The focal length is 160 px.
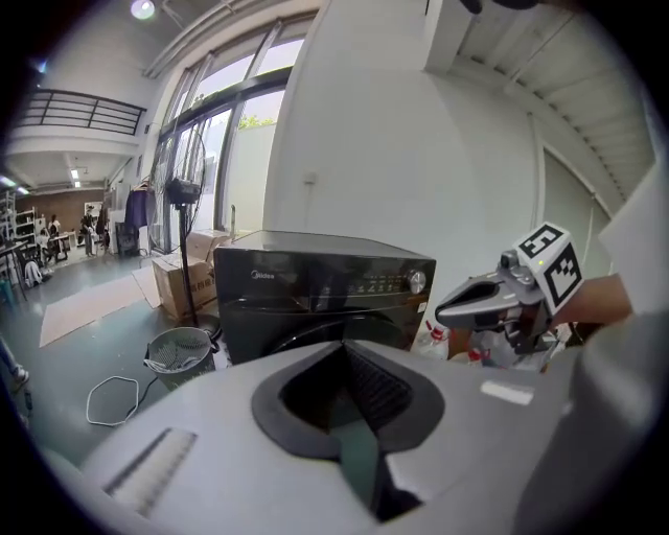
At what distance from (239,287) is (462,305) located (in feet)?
1.23

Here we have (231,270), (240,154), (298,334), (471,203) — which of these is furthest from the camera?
(240,154)

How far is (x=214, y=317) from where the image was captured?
1158 mm

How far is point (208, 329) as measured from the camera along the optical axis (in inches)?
38.55

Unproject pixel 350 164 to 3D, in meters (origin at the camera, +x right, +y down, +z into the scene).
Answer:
(0.088, -0.727, 0.996)

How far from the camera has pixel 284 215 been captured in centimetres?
115.7

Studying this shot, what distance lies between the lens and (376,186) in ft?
3.28

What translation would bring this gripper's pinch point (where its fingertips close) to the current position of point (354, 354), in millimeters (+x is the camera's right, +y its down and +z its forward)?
(3, 6, -11)

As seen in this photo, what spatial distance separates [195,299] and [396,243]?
5.496ft

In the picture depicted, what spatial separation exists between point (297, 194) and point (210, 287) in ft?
3.85

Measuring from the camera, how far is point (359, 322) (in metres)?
0.37

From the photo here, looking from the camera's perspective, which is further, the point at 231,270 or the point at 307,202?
the point at 307,202

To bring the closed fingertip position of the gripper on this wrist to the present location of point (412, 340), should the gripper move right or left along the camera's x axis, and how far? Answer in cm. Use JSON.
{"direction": "right", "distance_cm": 26.1}

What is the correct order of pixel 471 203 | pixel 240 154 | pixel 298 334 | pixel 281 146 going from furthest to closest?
1. pixel 240 154
2. pixel 281 146
3. pixel 471 203
4. pixel 298 334

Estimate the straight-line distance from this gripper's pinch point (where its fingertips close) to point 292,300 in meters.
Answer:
0.23

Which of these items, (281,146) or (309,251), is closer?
(309,251)

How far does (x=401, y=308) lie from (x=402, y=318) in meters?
0.04

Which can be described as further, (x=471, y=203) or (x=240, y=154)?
(x=240, y=154)

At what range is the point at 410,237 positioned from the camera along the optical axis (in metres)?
1.03

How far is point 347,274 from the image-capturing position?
1.107 ft

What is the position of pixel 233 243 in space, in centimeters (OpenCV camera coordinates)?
(-23.1, -5.2, 31.0)

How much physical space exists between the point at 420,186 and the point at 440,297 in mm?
830

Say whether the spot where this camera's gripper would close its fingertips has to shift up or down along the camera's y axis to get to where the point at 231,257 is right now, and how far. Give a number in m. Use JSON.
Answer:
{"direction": "up", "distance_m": 0.072}

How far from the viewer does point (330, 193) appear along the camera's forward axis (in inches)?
42.03

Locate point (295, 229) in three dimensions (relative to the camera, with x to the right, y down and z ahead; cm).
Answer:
(-32.9, -29.2, 116.8)

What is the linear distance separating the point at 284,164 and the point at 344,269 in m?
1.17

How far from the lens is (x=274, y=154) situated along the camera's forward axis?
1.05 m
